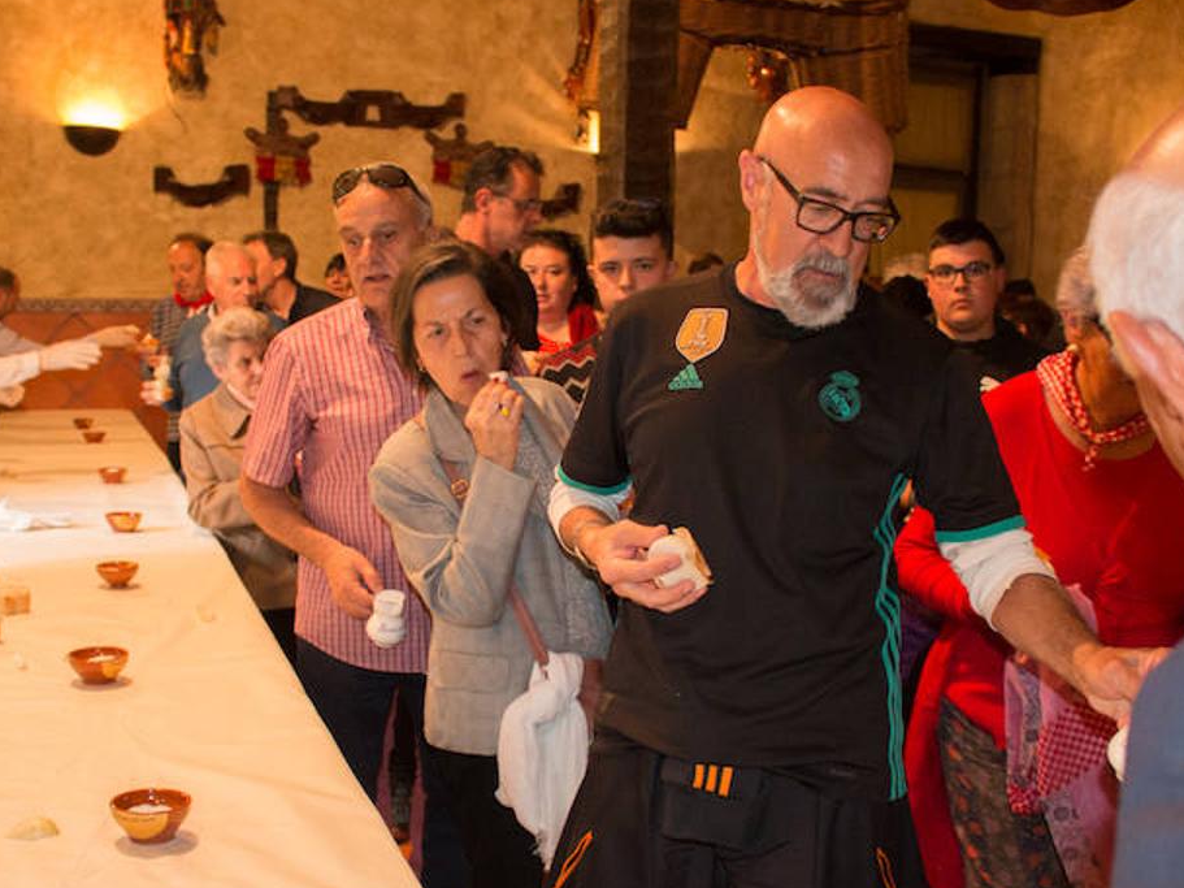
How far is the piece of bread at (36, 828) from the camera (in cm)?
178.3
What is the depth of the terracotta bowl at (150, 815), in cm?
174.6
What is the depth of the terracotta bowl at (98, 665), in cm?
247.5
